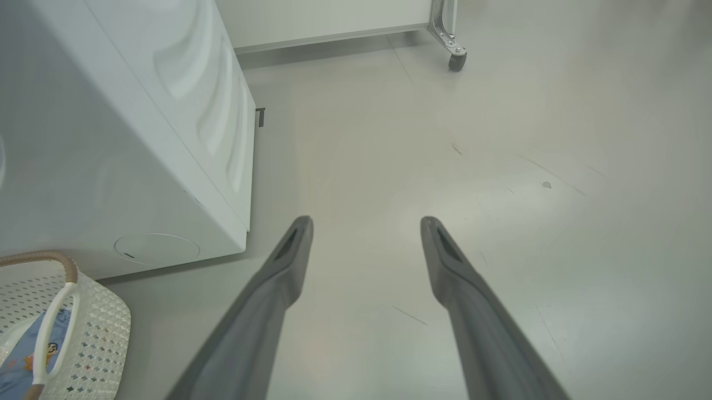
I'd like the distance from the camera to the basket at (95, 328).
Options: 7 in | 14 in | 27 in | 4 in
14 in

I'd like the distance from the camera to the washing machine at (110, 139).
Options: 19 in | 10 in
10 in

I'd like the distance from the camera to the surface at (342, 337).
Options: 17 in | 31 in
17 in

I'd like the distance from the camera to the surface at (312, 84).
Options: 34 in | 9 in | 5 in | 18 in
34 in

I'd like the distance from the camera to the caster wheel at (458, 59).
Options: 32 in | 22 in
32 in

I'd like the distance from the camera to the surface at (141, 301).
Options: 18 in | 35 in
18 in

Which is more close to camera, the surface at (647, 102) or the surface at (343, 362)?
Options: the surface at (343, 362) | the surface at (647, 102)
the surface at (343, 362)

